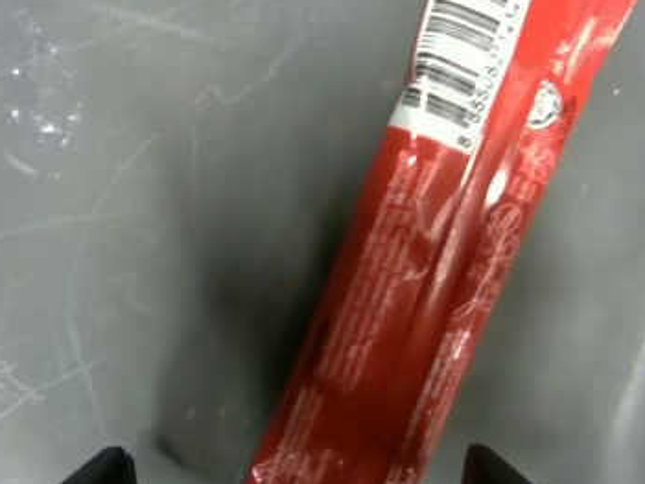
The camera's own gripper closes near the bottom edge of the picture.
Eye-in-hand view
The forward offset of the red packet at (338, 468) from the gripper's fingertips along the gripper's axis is 0.6cm.
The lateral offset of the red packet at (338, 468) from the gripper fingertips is 0.8cm to the right.
